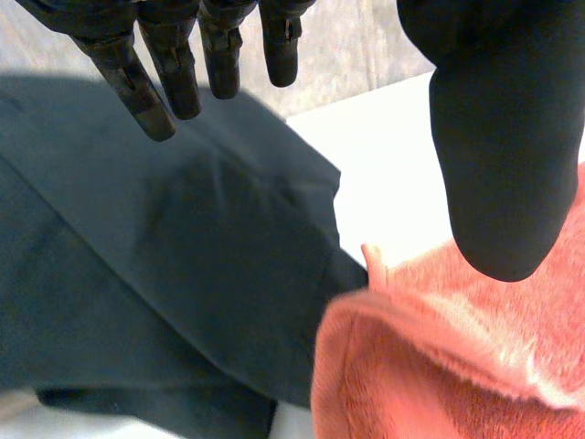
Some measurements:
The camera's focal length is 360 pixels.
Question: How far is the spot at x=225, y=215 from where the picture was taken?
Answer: approximately 20.7 centimeters

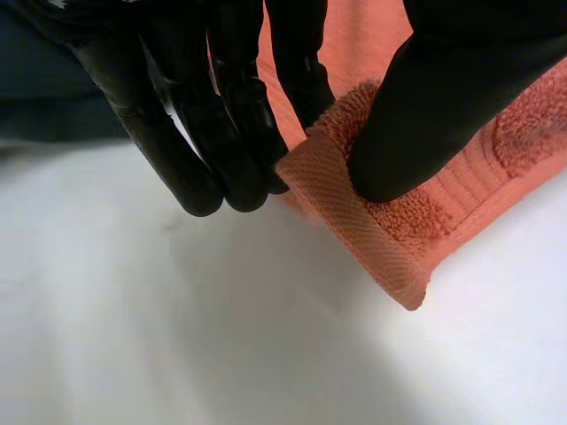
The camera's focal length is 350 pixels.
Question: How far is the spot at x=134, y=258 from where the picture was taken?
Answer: approximately 24.1 centimeters

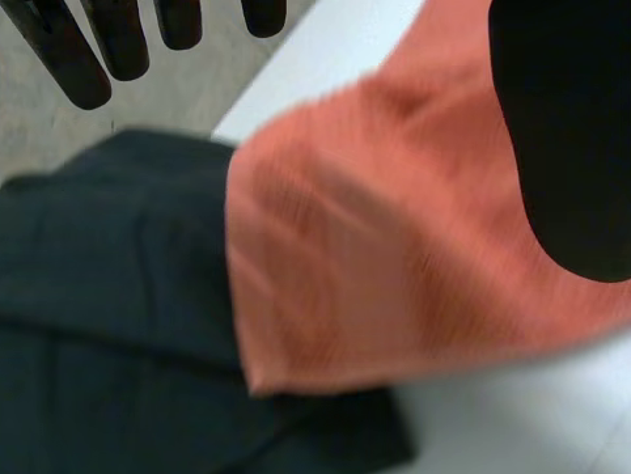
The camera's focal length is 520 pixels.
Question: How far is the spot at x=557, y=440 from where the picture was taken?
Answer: approximately 21.1 centimeters

